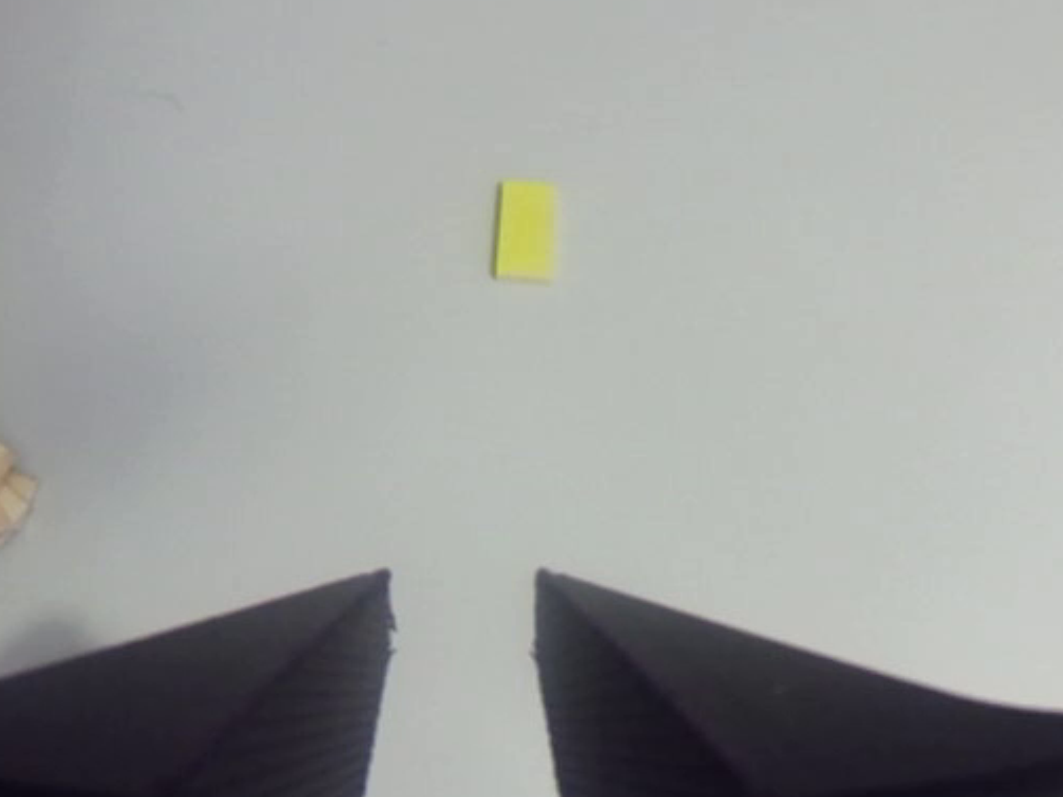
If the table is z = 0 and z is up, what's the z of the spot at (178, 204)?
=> 0.0 cm
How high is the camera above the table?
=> 31.0 cm
